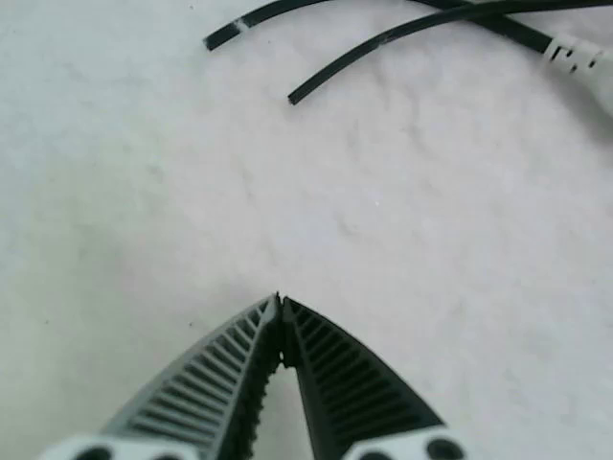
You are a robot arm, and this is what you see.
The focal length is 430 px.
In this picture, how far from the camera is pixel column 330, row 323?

Roughly 11.3 cm from the viewpoint.

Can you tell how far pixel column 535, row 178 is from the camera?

It's 13.4 cm away.

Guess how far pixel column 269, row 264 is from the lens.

It's about 14.8 cm away.

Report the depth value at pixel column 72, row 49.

Approximately 18.2 cm.

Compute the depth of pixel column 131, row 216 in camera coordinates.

Maybe 16.3 cm.

